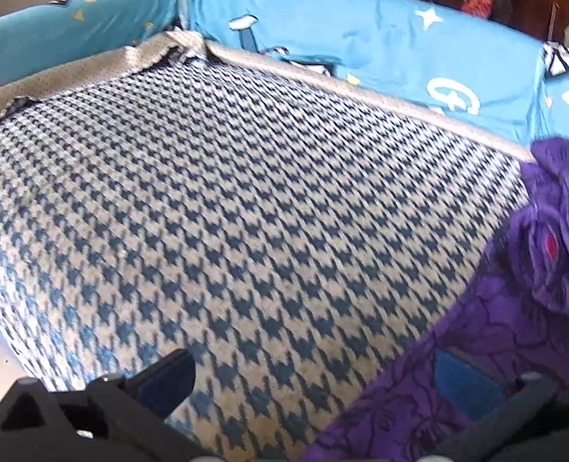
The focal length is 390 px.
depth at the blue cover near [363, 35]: 538 mm
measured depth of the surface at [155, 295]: 244 mm
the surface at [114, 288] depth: 248 mm
